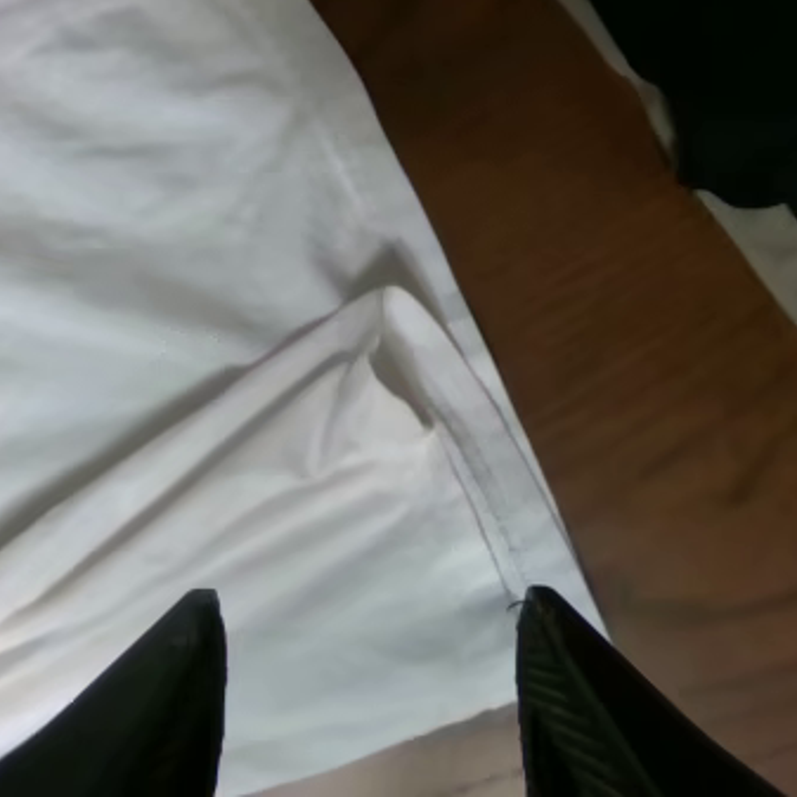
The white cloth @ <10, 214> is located 214 mm from the end effector's fingertips.
